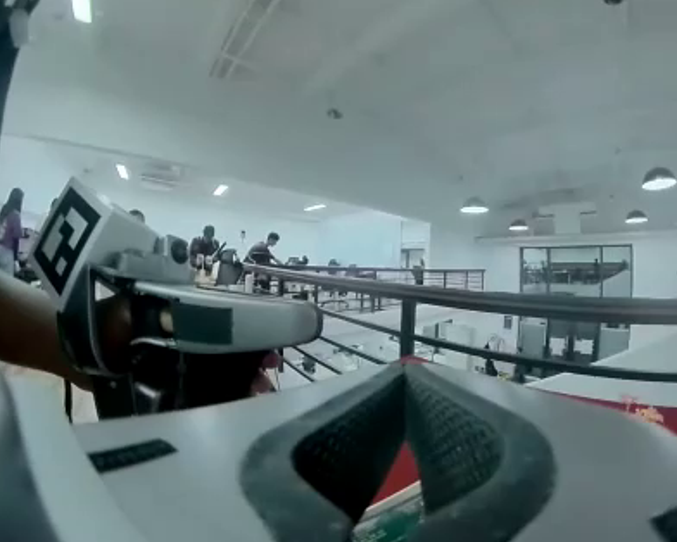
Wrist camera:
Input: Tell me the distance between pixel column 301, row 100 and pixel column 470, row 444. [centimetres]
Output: 416.7 cm.
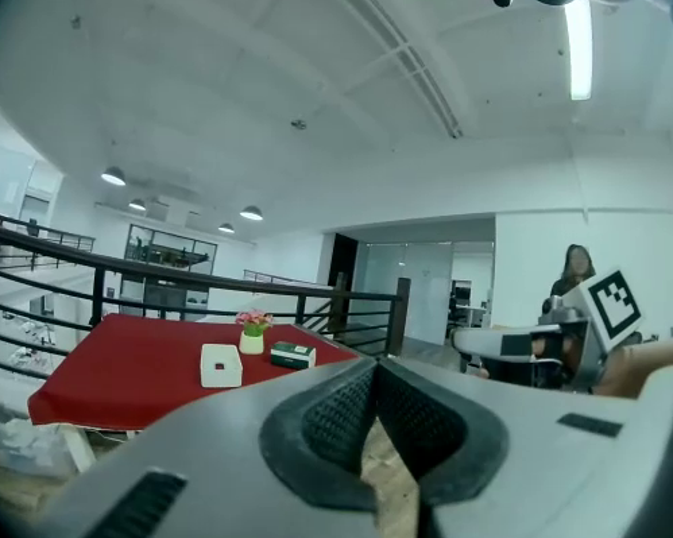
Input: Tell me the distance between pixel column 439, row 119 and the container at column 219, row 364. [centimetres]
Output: 326.3 cm.
